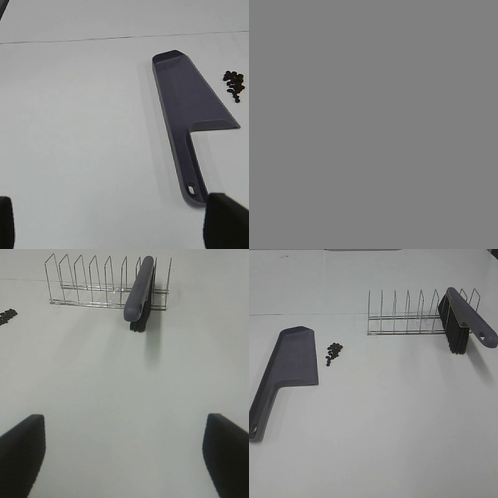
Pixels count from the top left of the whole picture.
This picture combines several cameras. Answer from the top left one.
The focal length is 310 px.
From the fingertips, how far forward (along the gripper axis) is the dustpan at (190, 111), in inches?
About 15.0 in

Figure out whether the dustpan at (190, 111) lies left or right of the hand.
Right

